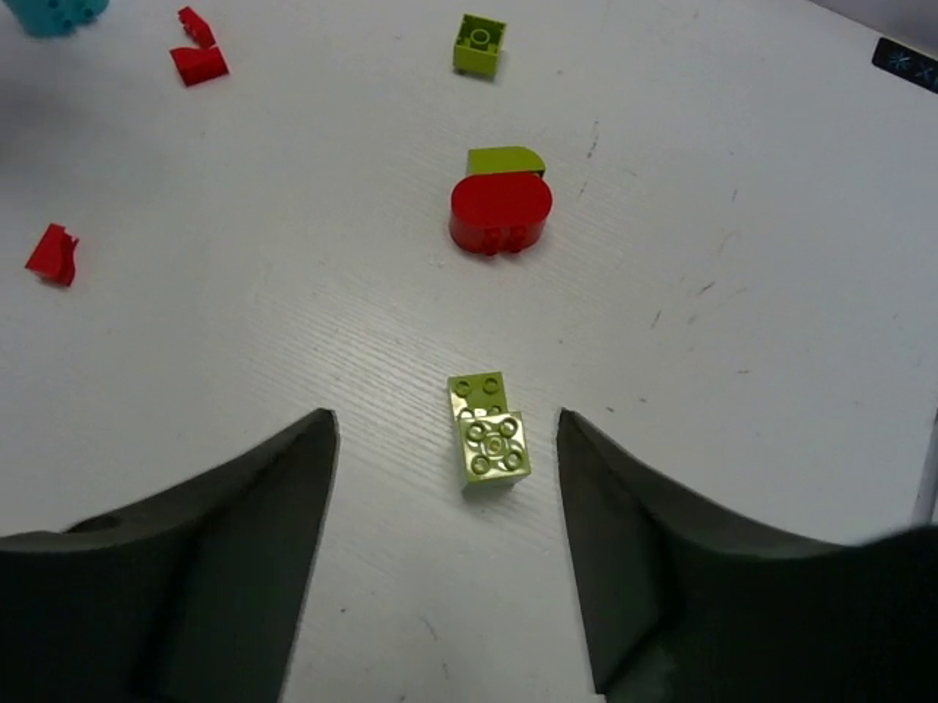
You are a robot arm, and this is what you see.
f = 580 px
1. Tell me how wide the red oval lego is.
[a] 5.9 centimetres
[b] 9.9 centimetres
a
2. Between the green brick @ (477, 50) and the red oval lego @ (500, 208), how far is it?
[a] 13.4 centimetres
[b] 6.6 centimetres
a
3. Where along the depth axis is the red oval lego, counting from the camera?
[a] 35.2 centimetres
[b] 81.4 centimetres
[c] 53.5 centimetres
a
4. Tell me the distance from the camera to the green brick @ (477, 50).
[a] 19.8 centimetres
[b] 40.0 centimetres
b
